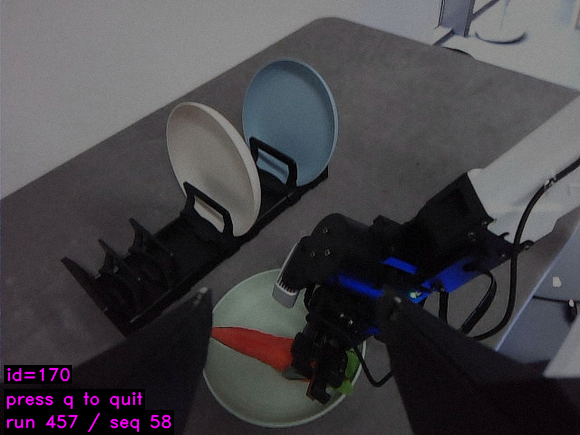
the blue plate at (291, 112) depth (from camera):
67.2 cm
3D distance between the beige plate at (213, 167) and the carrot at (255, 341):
26.3 cm
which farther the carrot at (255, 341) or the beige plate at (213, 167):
The beige plate
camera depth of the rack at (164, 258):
60.2 cm
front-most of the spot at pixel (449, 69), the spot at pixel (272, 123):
The spot at pixel (272, 123)
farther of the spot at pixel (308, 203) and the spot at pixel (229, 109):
The spot at pixel (229, 109)
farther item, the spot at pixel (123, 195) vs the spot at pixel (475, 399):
The spot at pixel (123, 195)
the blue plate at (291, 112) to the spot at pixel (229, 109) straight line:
25.6 cm
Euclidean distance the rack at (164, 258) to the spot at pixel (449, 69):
72.9 cm
